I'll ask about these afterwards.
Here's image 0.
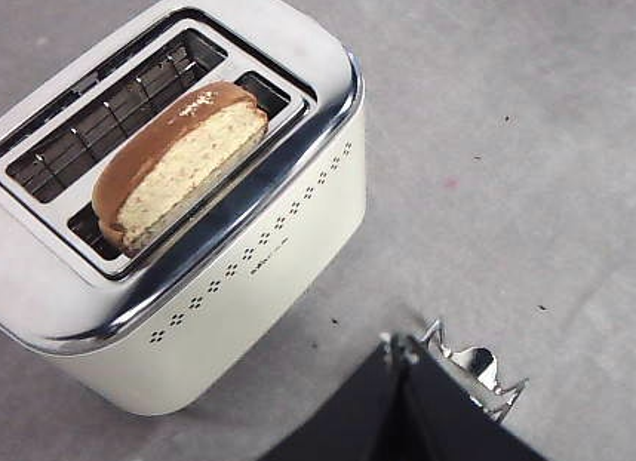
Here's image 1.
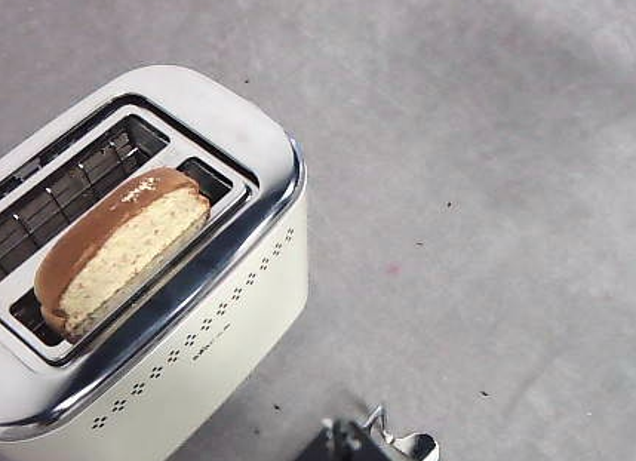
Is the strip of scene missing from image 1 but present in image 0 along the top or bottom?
bottom
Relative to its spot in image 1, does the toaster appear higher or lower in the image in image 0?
higher
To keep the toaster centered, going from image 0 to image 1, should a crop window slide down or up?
down
